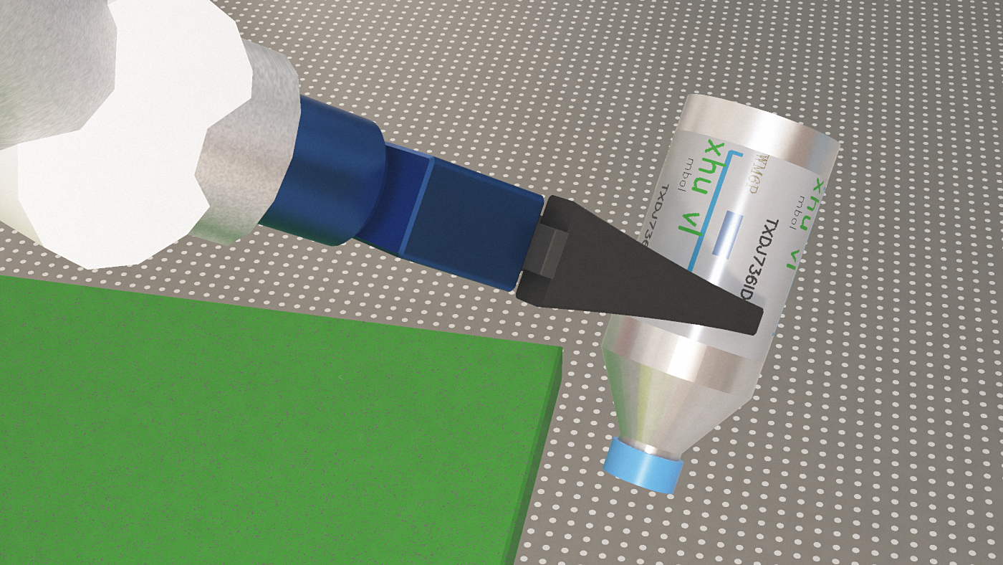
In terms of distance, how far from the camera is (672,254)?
60.3 cm

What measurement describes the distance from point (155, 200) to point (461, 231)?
101 mm

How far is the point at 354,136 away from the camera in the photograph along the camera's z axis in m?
0.509

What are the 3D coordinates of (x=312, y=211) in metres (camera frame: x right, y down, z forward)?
(-0.061, -0.023, 0.505)

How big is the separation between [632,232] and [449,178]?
1887 millimetres

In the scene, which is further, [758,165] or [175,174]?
[758,165]

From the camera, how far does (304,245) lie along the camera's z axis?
235.3cm

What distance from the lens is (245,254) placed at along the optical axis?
2337 millimetres

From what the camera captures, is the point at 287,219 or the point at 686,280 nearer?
the point at 287,219

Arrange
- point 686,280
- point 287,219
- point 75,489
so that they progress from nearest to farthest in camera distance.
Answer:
point 287,219, point 686,280, point 75,489

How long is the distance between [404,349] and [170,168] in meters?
0.488

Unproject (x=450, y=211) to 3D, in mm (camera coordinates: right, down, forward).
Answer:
(-16, -23, 506)

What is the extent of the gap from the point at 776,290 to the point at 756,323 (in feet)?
0.063

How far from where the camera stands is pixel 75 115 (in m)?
0.416

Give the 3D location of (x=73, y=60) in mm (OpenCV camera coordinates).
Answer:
(-107, -55, 392)

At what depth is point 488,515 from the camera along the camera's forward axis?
0.832 m

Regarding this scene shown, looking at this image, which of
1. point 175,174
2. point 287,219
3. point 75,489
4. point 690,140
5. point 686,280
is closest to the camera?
point 175,174

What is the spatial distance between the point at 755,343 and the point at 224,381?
0.406 m

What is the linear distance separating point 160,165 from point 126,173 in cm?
1.2

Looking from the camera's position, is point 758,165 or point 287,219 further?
point 758,165

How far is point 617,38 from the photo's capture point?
2850 millimetres

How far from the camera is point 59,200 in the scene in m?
0.430

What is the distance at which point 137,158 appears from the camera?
44.7 centimetres
